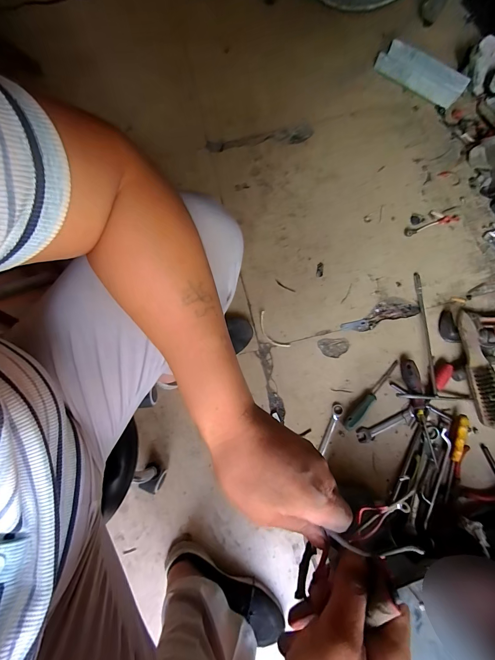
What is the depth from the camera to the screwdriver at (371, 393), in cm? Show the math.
Edge pixels: (396, 359), (344, 427)
True span across the view ≈ 18.8 cm
Span in pixels = sqrt((396 - 344)^2 + (427 - 359)^2) = 86 px
Focal length ≈ 290 px
Depth = focal length * true span / span in pixels = 290 * 18.8 / 86 = 63.4 cm
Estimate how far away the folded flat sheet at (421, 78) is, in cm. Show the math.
Edge pixels: (381, 51), (460, 96)
True span across the view ≈ 26.5 cm
Span in pixels = sqrt((460 - 381)^2 + (96 - 51)^2) = 91 px
Depth = focal length * true span / span in pixels = 290 * 26.5 / 91 = 84.5 cm
